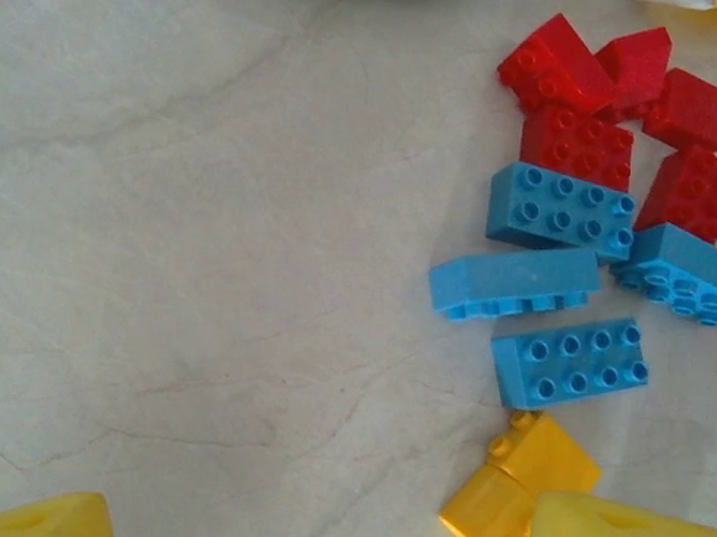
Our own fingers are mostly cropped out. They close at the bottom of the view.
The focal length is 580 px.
| tool tip to the blue brick at (541, 207) | 205 millimetres |
